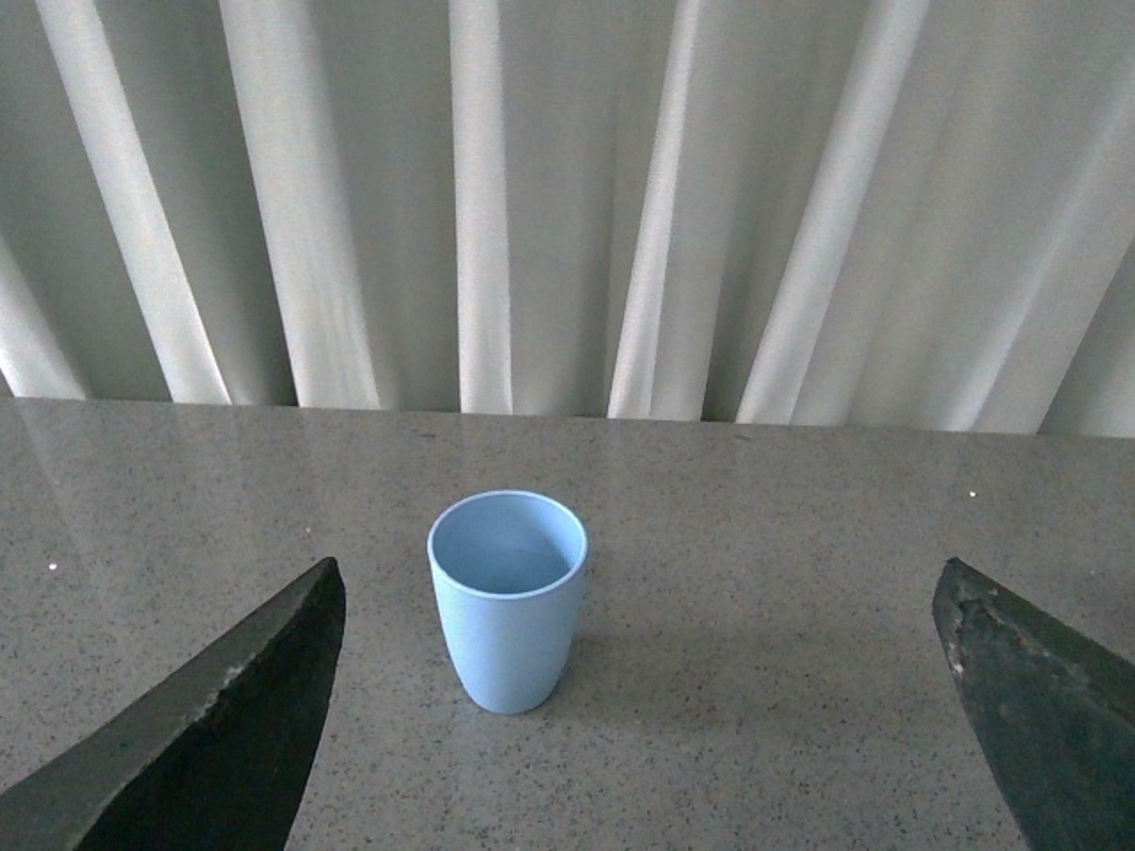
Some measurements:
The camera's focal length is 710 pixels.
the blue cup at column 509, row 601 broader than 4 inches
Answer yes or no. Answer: No
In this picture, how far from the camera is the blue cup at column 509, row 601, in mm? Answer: ~314 millimetres
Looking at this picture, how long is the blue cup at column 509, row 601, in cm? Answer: ~11.8 centimetres
